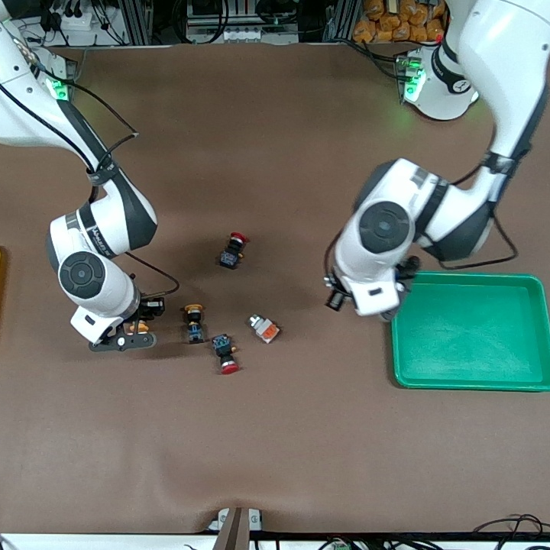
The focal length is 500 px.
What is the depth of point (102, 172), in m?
0.759
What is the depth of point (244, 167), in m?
1.225
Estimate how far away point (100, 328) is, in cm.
87.1
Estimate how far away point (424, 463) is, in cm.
98.6
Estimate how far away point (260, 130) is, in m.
1.249
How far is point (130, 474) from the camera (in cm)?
98.7
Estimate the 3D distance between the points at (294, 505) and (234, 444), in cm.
16.0
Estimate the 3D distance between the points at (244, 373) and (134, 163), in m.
0.584
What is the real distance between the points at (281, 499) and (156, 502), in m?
0.240
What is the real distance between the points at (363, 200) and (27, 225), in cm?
83.0
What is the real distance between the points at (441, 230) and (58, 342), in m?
0.805
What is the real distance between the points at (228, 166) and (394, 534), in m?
0.869
